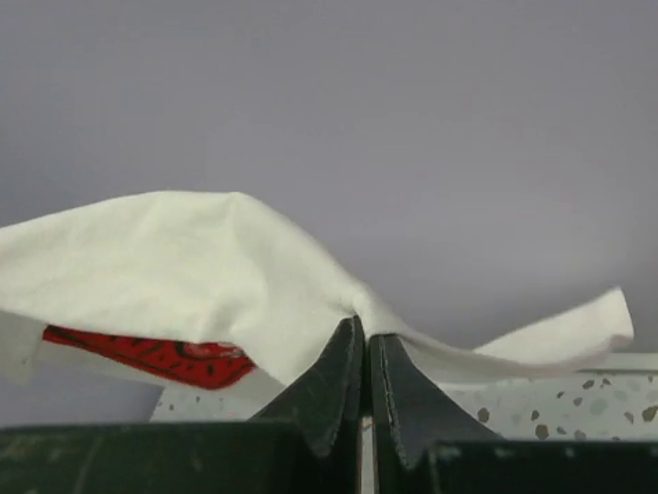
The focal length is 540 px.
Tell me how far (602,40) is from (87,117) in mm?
443

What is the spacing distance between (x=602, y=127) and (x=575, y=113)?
0.070ft

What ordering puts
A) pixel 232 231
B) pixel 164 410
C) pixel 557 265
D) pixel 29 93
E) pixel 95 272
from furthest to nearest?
pixel 164 410 > pixel 29 93 > pixel 557 265 > pixel 95 272 > pixel 232 231

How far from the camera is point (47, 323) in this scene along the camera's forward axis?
0.754ft

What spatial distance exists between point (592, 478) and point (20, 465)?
34 millimetres

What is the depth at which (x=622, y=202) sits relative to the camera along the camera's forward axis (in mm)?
407

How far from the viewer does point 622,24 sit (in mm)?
301

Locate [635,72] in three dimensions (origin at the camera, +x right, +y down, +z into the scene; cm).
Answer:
(18.8, -10.8, 32.1)

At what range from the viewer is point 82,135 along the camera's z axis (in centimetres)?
55.6

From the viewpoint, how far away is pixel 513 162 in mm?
409

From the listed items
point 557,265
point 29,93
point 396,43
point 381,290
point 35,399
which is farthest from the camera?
point 35,399

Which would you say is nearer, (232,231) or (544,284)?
(232,231)

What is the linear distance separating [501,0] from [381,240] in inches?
10.80

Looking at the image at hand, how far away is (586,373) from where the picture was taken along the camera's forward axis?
1.914 ft

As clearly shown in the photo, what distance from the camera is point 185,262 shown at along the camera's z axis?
194 mm

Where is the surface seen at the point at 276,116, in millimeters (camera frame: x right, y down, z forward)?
(-42, -105, 449)

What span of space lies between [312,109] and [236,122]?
0.076m

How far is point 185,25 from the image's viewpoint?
40.3cm

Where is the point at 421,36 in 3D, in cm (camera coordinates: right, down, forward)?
(6.0, -13.5, 34.9)

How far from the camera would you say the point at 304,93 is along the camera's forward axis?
419 millimetres

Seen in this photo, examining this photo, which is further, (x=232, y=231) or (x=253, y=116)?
(x=253, y=116)

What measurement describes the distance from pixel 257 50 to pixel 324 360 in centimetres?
33.8

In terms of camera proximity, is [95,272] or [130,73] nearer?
[95,272]
